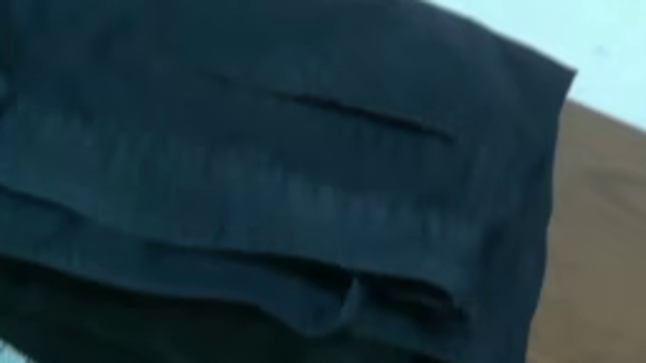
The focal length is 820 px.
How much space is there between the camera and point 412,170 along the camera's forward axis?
31.2 cm

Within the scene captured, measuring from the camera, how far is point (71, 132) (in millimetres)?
290

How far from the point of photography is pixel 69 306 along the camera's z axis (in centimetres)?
26.0

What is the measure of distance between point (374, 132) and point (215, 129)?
61mm

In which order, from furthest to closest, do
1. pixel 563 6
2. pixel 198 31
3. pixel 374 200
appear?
pixel 563 6
pixel 198 31
pixel 374 200

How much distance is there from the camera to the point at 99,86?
0.310 m

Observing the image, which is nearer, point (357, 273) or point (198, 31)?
point (357, 273)

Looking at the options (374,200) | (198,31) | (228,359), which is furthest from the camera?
(198,31)

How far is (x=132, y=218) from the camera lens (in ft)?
0.881

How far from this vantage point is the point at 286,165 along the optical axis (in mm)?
294

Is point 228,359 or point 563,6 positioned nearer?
point 228,359

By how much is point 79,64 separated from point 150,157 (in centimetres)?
5.1

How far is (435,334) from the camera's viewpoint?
293 millimetres

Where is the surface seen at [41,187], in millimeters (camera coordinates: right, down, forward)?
(-81, 3, 269)

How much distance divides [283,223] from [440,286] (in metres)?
0.054

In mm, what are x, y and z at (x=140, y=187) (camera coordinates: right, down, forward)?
(-55, 3, 277)

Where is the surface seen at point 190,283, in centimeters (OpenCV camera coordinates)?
(-3.8, 3.1, 26.0)

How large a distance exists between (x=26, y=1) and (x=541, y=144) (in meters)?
0.214

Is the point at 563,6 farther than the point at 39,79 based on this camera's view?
Yes

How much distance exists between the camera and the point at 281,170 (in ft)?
0.958

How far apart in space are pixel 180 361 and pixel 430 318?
0.295ft

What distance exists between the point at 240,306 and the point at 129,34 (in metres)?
0.128

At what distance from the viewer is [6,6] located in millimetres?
317
